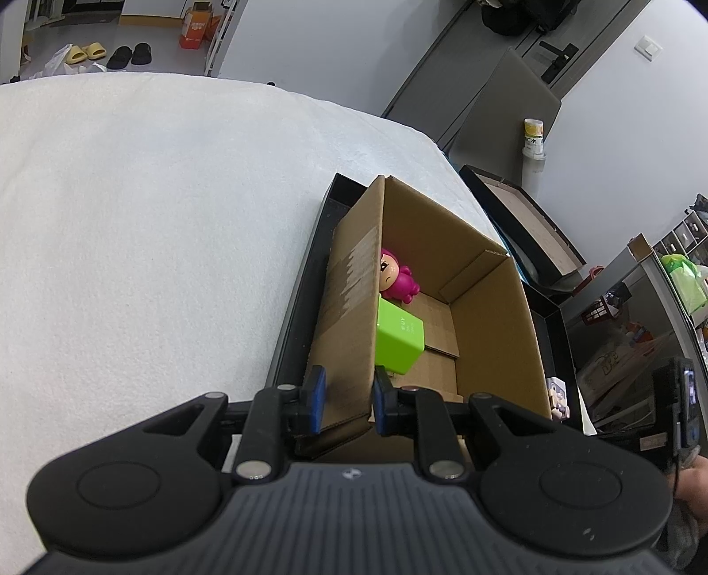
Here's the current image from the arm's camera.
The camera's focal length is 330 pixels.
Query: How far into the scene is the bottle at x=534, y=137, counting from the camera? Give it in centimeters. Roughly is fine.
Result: Around 81 centimeters.
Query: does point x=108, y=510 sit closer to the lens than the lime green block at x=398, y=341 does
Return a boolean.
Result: true
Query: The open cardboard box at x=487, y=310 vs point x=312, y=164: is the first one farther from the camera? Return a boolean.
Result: false
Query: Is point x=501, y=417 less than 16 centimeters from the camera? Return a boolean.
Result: true
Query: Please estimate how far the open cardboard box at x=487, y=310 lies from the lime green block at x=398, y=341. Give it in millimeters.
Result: approx 120 millimeters
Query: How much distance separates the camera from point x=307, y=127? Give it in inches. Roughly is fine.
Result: It's about 18 inches away.
